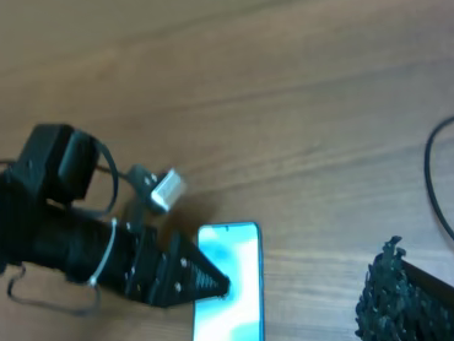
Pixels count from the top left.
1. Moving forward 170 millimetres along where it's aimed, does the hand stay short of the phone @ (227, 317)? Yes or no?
Yes.
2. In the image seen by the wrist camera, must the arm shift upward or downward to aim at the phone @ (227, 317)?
It's down.
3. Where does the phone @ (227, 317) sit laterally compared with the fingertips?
Just about 52 millimetres right.
